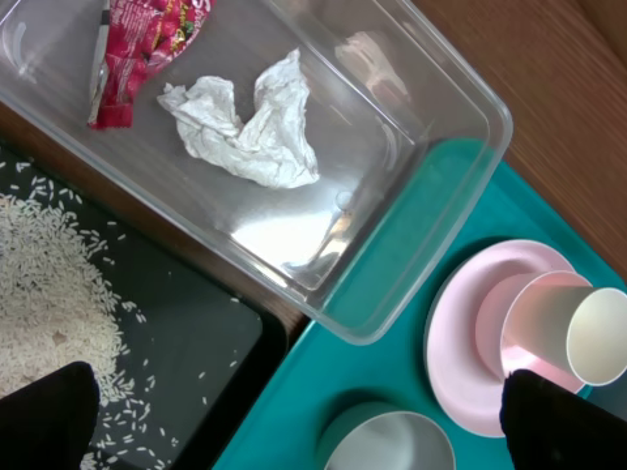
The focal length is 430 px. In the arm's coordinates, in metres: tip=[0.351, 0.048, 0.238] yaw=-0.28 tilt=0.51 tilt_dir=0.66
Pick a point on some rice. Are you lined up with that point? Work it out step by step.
Rice: at (41, 327)
Spot straight below the gripper: (202, 263)
Offset right in the image ≈ -0.110 m
Offset up in the image ≈ -0.041 m
Image right, in the arm's axes = (cos(yaw), sin(yaw)) = (cos(-0.28), sin(-0.28)) = (0.961, -0.276)
Image up, in the arm's axes = (-sin(yaw), cos(yaw)) = (0.276, 0.961)
Move = offset right × image right + offset up × image up = -0.110 × (0.961, -0.276) + (-0.041) × (0.276, 0.961) = (-0.117, -0.009) m
Goal = tip + move = (0.351, 0.048) + (-0.117, -0.009) = (0.234, 0.039) m
Length of the move = √((-0.117)² + (-0.009)²) = 0.117 m
Lined up (within 0.02 m)? 0.117 ≥ 0.02, so no
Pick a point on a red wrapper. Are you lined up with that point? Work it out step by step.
Red wrapper: at (150, 28)
Spot straight below the gripper: (202, 263)
Offset right in the image ≈ -0.036 m
Offset up in the image ≈ 0.160 m
Image right, in the arm's axes = (cos(yaw), sin(yaw)) = (cos(-0.28), sin(-0.28)) = (0.961, -0.276)
Image up, in the arm's axes = (-sin(yaw), cos(yaw)) = (0.276, 0.961)
Move = offset right × image right + offset up × image up = -0.036 × (0.961, -0.276) + 0.160 × (0.276, 0.961) = (0.010, 0.164) m
Goal = tip + move = (0.351, 0.048) + (0.010, 0.164) = (0.361, 0.212) m
Length of the move = √(0.010² + 0.164²) = 0.164 m
Lined up (within 0.02 m)? 0.164 ≥ 0.02, so no
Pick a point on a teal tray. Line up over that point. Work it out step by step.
Teal tray: at (333, 374)
Spot straight below the gripper: (202, 263)
Offset right in the image ≈ 0.109 m
Offset up in the image ≈ -0.097 m
Image right, in the arm's axes = (cos(yaw), sin(yaw)) = (cos(-0.28), sin(-0.28)) = (0.961, -0.276)
Image up, in the arm's axes = (-sin(yaw), cos(yaw)) = (0.276, 0.961)
Move = offset right × image right + offset up × image up = 0.109 × (0.961, -0.276) + (-0.097) × (0.276, 0.961) = (0.078, -0.123) m
Goal = tip + move = (0.351, 0.048) + (0.078, -0.123) = (0.429, -0.075) m
Length of the move = √(0.078² + (-0.123)²) = 0.146 m
Lined up already (within 0.02 m)? 0.146 ≥ 0.02, so no
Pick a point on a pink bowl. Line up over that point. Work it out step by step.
Pink bowl: at (504, 358)
Spot straight below the gripper: (202, 263)
Offset right in the image ≈ 0.251 m
Offset up in the image ≈ -0.083 m
Image right, in the arm's axes = (cos(yaw), sin(yaw)) = (cos(-0.28), sin(-0.28)) = (0.961, -0.276)
Image up, in the arm's axes = (-sin(yaw), cos(yaw)) = (0.276, 0.961)
Move = offset right × image right + offset up × image up = 0.251 × (0.961, -0.276) + (-0.083) × (0.276, 0.961) = (0.218, -0.149) m
Goal = tip + move = (0.351, 0.048) + (0.218, -0.149) = (0.569, -0.101) m
Length of the move = √(0.218² + (-0.149)²) = 0.264 m
Lined up already (within 0.02 m)? 0.264 ≥ 0.02, so no
